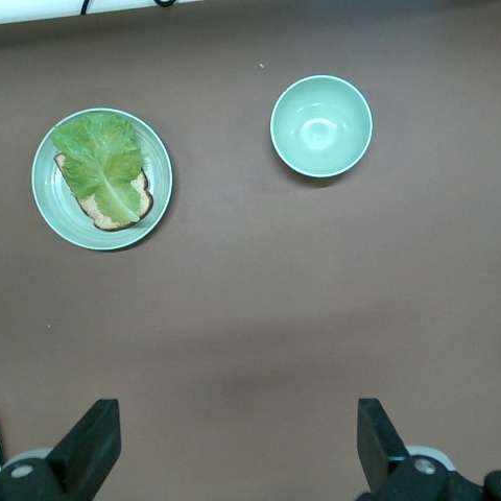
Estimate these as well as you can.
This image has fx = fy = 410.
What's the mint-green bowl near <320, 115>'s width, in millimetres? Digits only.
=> 134
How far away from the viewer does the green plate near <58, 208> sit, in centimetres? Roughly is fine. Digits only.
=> 58
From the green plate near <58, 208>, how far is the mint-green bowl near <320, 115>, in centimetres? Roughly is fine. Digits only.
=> 40
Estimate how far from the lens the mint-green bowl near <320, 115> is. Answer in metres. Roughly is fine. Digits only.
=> 0.57
